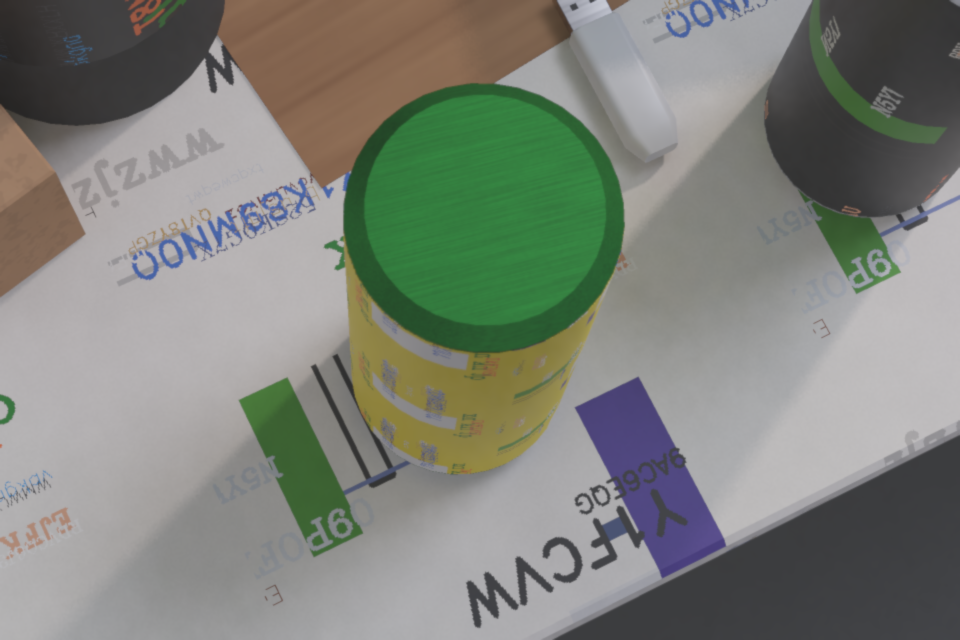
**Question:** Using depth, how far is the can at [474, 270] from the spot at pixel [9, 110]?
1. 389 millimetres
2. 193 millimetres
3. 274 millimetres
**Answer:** 2. 193 millimetres

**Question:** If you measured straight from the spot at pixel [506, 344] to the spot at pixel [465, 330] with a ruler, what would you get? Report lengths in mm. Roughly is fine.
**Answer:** 8 millimetres

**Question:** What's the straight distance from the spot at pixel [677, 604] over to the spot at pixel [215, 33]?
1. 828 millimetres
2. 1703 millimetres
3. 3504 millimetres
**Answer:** 1. 828 millimetres

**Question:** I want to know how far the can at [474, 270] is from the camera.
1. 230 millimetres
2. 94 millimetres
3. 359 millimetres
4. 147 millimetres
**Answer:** 3. 359 millimetres

